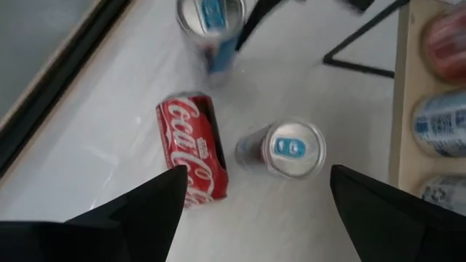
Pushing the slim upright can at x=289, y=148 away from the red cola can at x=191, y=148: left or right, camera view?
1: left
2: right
2: right
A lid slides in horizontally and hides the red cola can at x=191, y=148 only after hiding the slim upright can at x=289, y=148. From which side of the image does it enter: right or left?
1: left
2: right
2: right
